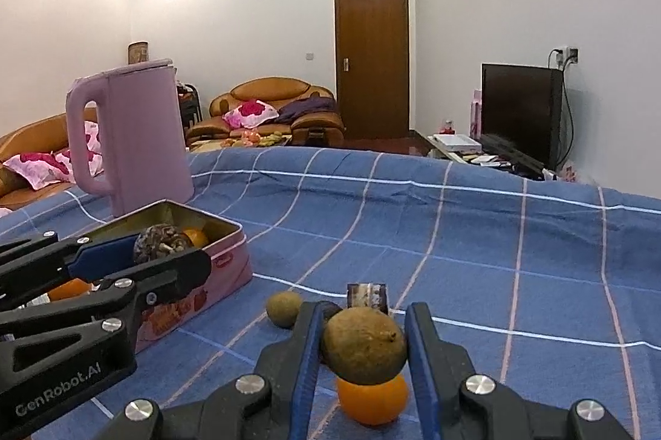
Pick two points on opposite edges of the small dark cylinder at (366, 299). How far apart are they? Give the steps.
Physical size: about 2.8 cm
Opposite edges: (346, 299), (387, 299)
Size in the image = 387 - 346 = 41 px
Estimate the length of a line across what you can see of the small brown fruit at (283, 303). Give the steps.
Physical size: about 2.8 cm
Opposite edges: (275, 325), (289, 289)
Size in the image = sqrt((289 - 275)^2 + (325 - 289)^2) = 39 px
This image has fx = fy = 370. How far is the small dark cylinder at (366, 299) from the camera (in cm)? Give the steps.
Distance = focal length * physical size / size in the image = 370 * 2.8 / 41 = 25.3 cm
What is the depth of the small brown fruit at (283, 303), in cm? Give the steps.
Distance = focal length * physical size / size in the image = 370 * 2.8 / 39 = 26.6 cm
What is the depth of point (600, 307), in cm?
25.8
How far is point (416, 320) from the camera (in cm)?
10.6
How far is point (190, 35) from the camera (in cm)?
377.5
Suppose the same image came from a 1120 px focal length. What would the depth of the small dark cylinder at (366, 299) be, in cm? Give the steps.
Distance = focal length * physical size / size in the image = 1120 * 2.8 / 41 = 76.5 cm
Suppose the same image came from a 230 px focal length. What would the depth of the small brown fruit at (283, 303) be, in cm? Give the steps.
Distance = focal length * physical size / size in the image = 230 * 2.8 / 39 = 16.5 cm
